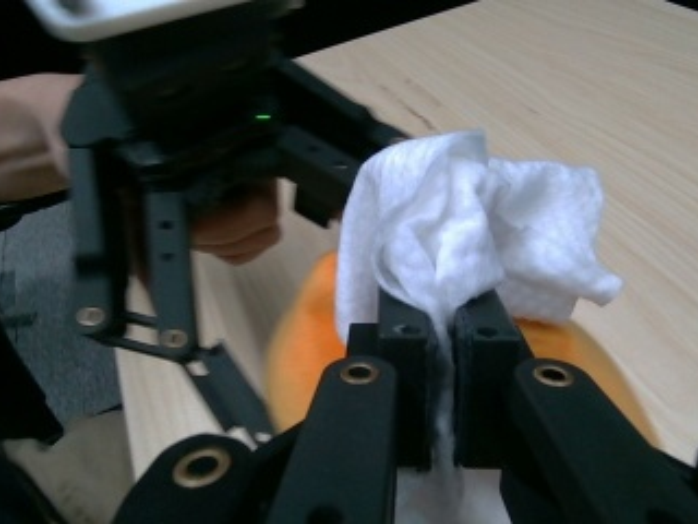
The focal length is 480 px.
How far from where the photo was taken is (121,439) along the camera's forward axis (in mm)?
322

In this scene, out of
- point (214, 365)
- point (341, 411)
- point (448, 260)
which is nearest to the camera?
point (341, 411)

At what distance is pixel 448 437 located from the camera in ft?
0.27

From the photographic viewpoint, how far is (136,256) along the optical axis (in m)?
0.16

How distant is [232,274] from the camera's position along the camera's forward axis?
0.30m

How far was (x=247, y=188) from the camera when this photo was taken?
188mm

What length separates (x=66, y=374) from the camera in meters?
1.08

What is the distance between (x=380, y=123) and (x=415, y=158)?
77mm

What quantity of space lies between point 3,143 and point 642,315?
12.91 inches

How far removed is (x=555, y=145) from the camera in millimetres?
346

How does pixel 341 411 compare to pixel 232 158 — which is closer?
pixel 341 411

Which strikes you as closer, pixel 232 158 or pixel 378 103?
pixel 232 158

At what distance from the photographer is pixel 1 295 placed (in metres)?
1.29

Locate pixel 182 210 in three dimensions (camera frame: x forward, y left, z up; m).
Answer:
(0.145, 0.049, 0.015)

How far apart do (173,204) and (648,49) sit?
0.47 metres

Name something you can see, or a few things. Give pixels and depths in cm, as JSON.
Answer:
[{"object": "crumpled white wipe", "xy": [465, 234], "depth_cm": 8.7}]

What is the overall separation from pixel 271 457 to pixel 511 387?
1.36 inches

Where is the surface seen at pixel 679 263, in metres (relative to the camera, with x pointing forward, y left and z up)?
(0.258, -0.189, -0.001)
